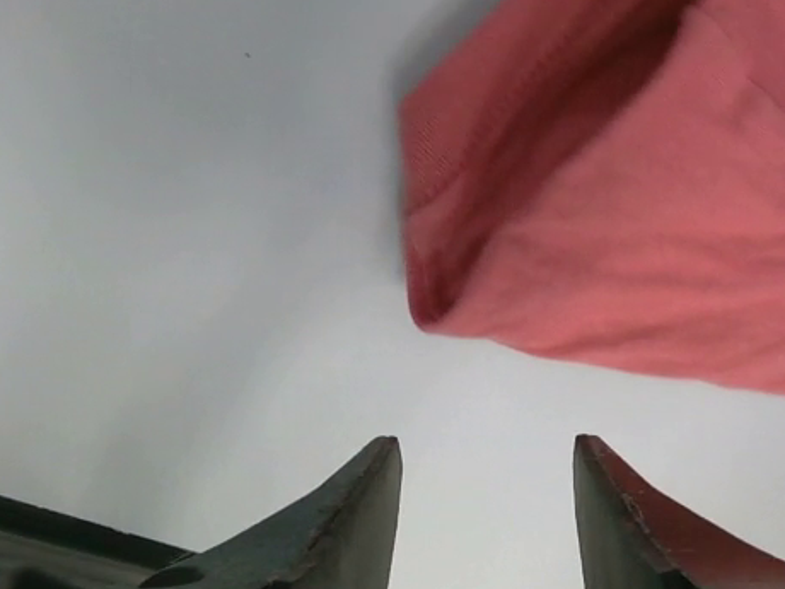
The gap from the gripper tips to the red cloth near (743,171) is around 107 mm.
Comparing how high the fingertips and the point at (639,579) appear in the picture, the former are higher.
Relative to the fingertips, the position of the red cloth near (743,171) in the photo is higher.
